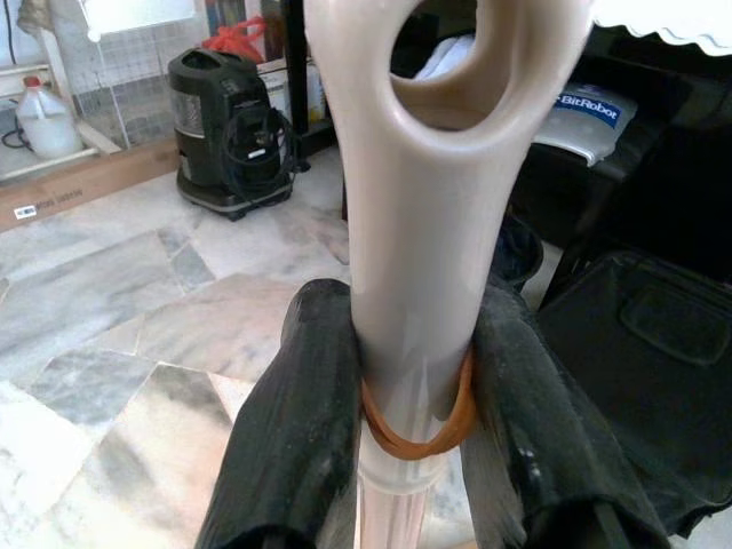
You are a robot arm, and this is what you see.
At what distance from the camera does the spot at (423, 301) appear? (in centimeters) -> approx. 6.7 centimetres
Taking depth into account, what's the distance between the spot at (109, 296) and the cream broom handle at (429, 262)? (in centimeters) -> approx. 124.0 centimetres
Estimate how far from the lens the cream broom handle at (429, 262) is. (in centimeters) -> approx. 6.4 centimetres
Quick one: depth of the spot at (120, 482)? (in centimeters) -> approx. 81.7 centimetres
Which is further into the scene, the spot at (94, 353) or the spot at (42, 256)? -> the spot at (42, 256)
What distance is the spot at (190, 316) from the camera at? (in centimeters) -> approx. 109.4 centimetres
what's the real distance the spot at (42, 256) to the spot at (120, 482)
(in centimeters) -> approx. 70.4 centimetres
I'd like the distance from the camera to the spot at (109, 296). (in centimeters) -> approx. 112.5 centimetres
